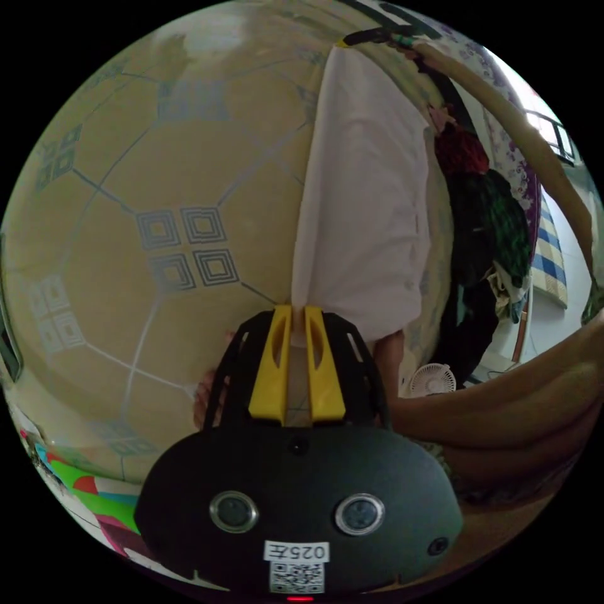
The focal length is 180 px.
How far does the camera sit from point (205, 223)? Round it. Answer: Approx. 10 centimetres.
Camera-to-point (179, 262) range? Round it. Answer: Approx. 10 centimetres.
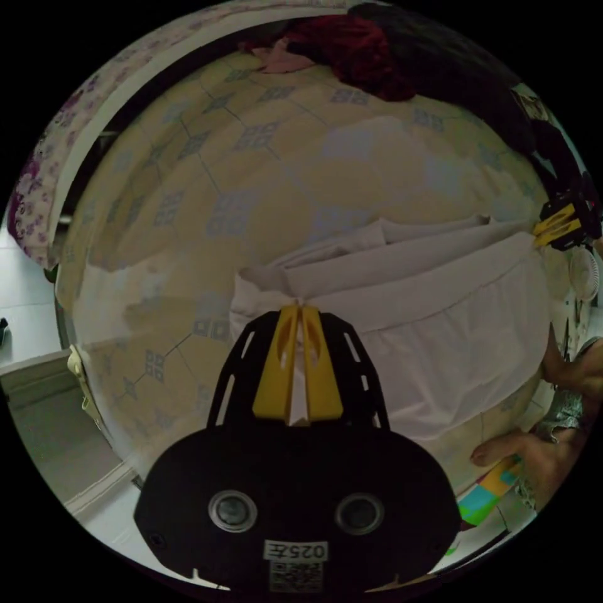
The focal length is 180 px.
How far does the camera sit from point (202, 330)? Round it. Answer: Approx. 27 centimetres.
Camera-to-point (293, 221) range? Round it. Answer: Approx. 26 centimetres.
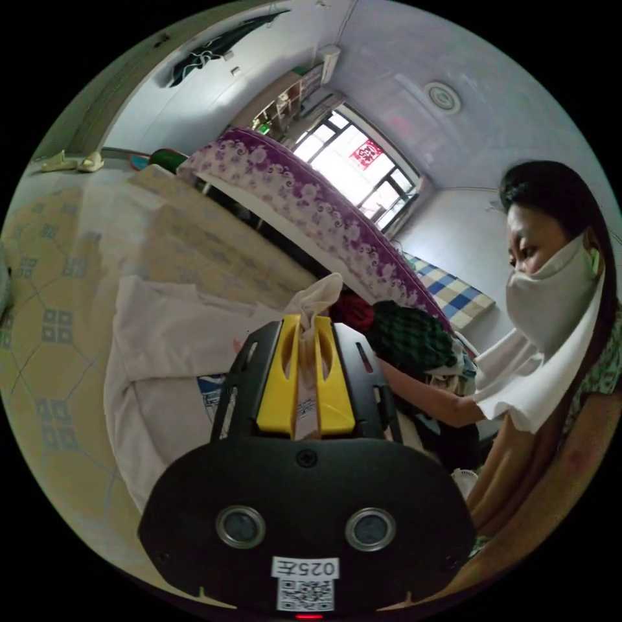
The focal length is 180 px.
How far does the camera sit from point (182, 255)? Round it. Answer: Approx. 50 centimetres.
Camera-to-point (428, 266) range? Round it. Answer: Approx. 234 centimetres.
